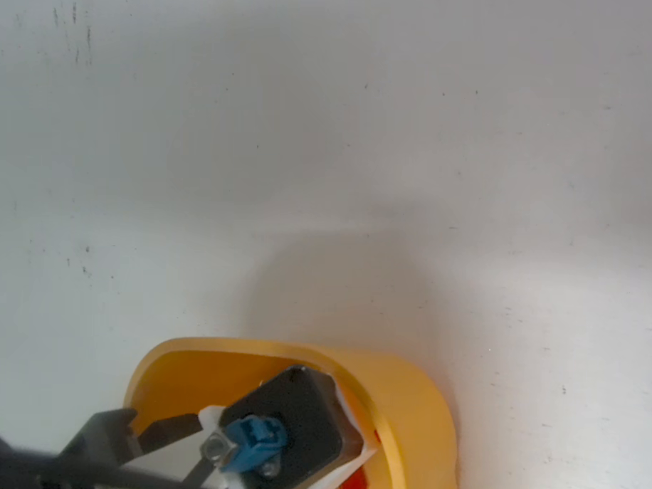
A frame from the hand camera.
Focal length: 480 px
Could you estimate how far the spot at pixel column 531, row 58 is from the camera in metres? Return JSON.
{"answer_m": 0.194}
Say the depth of the spot at pixel column 549, row 256. In metres, please. Return JSON.
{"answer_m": 0.184}
Could you work out the distance between the spot at pixel column 355, row 232 and the spot at pixel column 606, row 91 in metres? Return JSON.
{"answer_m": 0.129}
